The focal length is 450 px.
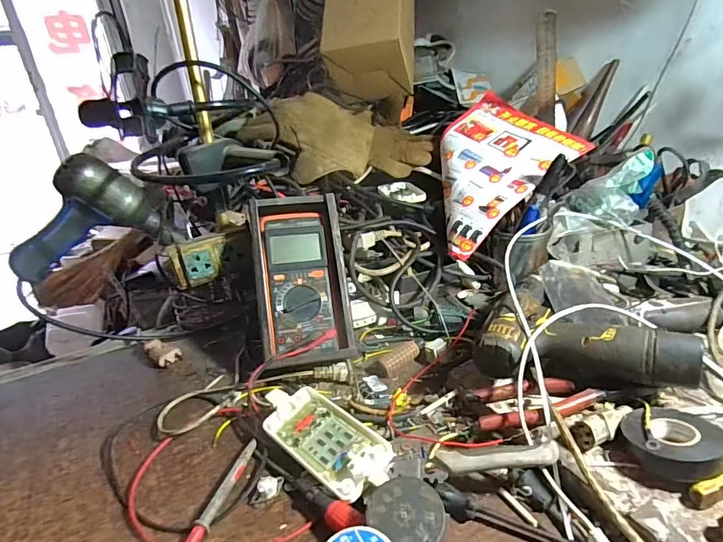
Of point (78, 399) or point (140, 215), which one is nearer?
point (78, 399)

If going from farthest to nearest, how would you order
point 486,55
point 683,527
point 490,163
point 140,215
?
point 486,55, point 490,163, point 140,215, point 683,527

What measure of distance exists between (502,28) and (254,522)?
105.1cm

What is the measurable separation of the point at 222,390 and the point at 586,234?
515 mm

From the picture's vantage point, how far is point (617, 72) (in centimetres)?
79.7

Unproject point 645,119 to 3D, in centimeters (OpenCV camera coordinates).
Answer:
(49.3, -26.3, 76.0)

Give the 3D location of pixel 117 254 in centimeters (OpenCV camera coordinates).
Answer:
(-94.7, -6.5, 180.6)

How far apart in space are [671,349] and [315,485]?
326 mm

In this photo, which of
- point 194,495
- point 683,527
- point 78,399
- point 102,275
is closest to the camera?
point 683,527

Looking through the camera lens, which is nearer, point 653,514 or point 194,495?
point 653,514

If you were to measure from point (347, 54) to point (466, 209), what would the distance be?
377 millimetres

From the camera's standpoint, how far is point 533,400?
42.8 centimetres

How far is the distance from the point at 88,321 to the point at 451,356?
1683mm

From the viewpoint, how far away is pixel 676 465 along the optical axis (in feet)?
1.114

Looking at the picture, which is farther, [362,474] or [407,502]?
[362,474]

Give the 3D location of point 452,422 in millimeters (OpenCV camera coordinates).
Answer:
(92, 153, 452)

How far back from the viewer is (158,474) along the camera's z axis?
42.5cm

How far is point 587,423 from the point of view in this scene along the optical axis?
37.2cm

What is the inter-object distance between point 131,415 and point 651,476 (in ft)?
1.640

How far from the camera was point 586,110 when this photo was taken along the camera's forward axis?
828mm

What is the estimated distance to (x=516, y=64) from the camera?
1.007 m

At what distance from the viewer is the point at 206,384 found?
53.8 cm

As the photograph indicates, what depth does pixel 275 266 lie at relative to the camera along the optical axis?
54.9cm
